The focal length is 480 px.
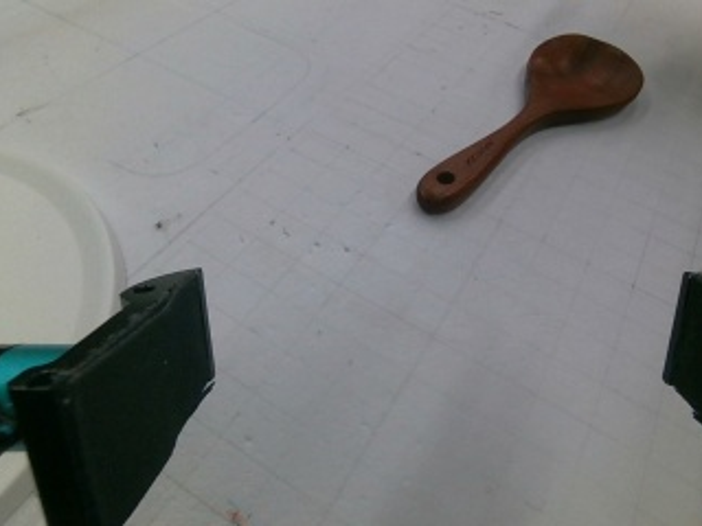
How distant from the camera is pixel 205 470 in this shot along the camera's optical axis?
0.170 meters

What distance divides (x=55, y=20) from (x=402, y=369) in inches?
12.88

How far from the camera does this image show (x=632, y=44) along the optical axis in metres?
0.357

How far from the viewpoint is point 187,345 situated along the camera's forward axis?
0.288 ft

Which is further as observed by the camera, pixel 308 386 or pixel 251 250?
pixel 251 250

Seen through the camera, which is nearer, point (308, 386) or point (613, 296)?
point (308, 386)

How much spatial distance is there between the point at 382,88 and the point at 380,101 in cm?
1.4

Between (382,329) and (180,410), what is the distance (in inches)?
5.02

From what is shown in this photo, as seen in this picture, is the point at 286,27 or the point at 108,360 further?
the point at 286,27

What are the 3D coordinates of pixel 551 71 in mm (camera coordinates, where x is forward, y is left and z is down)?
(301, -132, -126)

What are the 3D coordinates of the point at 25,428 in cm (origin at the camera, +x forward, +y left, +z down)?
(5.8, 3.8, 1.9)

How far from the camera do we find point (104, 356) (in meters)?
0.064

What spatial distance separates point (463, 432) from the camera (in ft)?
0.588

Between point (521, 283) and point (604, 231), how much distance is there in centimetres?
6.4

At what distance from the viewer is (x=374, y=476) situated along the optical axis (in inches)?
6.67

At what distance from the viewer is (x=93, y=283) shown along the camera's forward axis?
7.95 inches

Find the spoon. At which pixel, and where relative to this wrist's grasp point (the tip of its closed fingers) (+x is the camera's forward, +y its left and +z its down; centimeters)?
(538, 108), offset (16.6, -9.4, -10.1)

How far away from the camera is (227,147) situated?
0.874 feet
